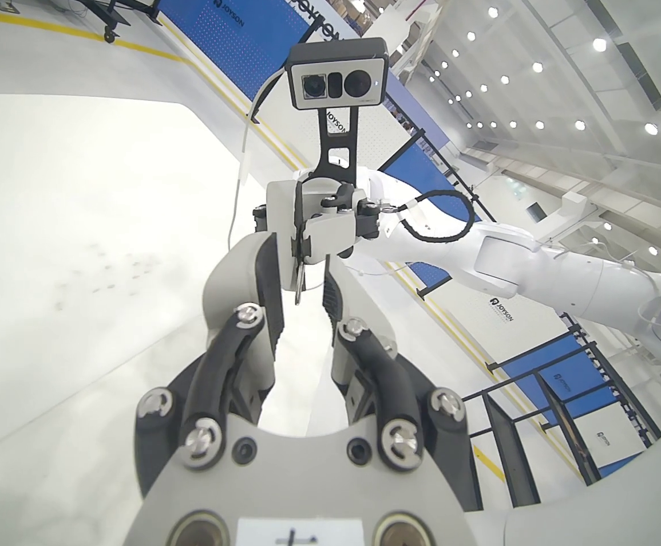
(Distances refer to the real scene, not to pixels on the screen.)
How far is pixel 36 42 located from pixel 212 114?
1245mm

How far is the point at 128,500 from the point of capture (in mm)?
200

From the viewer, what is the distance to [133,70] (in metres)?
1.745

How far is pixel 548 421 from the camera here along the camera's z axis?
15.142 ft

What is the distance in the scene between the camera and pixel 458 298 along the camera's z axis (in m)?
3.663

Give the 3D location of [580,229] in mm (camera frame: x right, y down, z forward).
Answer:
(4659, -803, 5176)

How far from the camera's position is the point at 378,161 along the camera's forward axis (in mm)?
2897

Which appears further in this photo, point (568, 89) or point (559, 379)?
point (568, 89)

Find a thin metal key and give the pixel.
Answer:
(299,282)

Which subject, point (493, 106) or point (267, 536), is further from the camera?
point (493, 106)

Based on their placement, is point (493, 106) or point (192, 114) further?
point (493, 106)

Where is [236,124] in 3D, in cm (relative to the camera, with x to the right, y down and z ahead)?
(-92.3, -147.1, 255.2)

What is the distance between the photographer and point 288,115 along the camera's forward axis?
2792 mm

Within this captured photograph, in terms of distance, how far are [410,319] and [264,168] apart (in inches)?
83.77

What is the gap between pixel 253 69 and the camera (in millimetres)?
2612

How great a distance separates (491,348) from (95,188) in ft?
15.003

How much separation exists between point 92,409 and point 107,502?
0.072 m

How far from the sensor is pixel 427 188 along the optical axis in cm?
293.6
